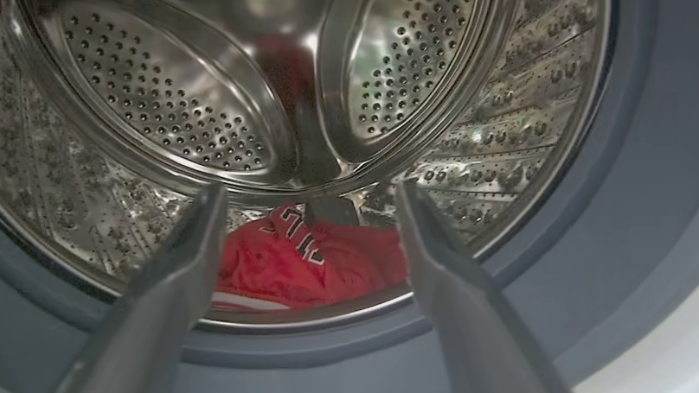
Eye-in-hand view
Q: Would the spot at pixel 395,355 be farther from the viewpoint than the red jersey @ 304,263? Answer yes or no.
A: No
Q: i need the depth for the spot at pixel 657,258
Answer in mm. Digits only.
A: 175
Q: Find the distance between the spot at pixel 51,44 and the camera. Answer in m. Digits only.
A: 0.437
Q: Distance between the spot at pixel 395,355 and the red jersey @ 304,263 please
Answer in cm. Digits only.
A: 12.9
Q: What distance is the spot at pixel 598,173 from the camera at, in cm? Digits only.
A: 21.0
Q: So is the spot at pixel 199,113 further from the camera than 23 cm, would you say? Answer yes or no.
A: Yes
